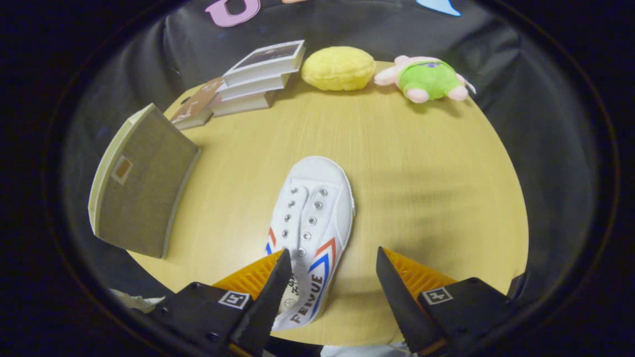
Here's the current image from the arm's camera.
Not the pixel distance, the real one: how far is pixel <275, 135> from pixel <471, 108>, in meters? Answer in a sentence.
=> The actual distance between pixel <275, 135> and pixel <471, 108> is close to 0.471 m.
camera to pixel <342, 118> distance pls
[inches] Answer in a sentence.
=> Along the camera's viewing axis, pixel <342, 118> is 12.8 in out.
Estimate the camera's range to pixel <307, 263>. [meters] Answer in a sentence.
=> From the lens, pixel <307, 263> is about 0.159 m away.
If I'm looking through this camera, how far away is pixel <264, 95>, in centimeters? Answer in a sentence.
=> The distance between the lens and pixel <264, 95> is 34.9 cm.
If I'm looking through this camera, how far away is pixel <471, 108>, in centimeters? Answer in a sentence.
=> The camera is separated from pixel <471, 108> by 29.2 cm.
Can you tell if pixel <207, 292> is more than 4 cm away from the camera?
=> yep
